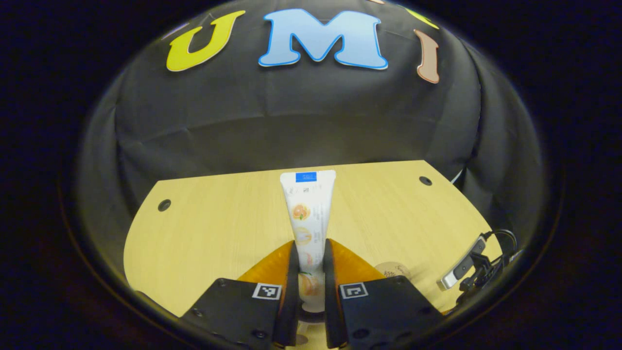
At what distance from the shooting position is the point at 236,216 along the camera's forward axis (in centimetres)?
33.4

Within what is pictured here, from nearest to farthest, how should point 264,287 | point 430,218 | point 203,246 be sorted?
point 264,287, point 203,246, point 430,218

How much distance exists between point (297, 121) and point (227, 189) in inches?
12.59

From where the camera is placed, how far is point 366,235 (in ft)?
1.00

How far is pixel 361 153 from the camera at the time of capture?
1.775ft

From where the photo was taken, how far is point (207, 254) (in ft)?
0.76

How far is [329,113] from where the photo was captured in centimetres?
44.6

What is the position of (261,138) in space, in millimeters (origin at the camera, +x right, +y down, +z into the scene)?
(-160, -140, 472)

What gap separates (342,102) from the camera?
0.43 metres

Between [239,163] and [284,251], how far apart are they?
0.48 metres

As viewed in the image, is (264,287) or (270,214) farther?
(270,214)

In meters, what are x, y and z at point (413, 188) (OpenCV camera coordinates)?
(0.348, 0.046, 0.441)

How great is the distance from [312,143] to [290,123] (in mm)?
106

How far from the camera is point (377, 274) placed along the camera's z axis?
2.98 inches

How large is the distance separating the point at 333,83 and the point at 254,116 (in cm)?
27.0

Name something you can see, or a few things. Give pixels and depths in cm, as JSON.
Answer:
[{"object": "coaster", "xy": [393, 269], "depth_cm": 22.4}, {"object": "white toothpaste tube", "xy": [308, 209], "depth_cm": 9.8}]

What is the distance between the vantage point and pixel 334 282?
7.2 cm

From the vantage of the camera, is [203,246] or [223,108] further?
[223,108]
